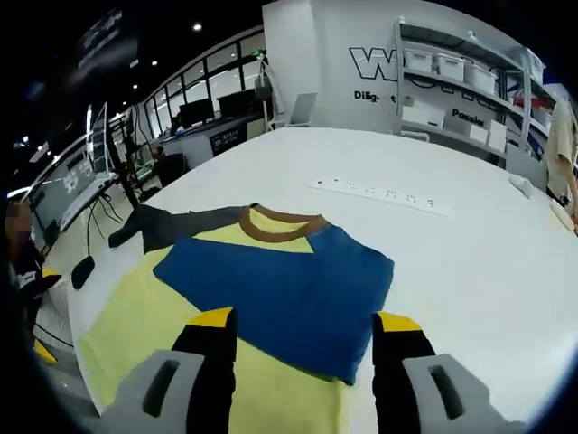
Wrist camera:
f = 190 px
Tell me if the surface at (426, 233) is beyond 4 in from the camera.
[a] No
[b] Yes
[b]
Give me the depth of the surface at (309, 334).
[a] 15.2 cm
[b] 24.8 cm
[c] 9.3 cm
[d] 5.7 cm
[a]
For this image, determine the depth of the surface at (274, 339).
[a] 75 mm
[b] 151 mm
[b]
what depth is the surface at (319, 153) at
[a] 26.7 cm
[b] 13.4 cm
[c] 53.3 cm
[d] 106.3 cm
[c]
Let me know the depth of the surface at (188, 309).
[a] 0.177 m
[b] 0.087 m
[a]
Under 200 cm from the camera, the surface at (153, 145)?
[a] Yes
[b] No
[b]
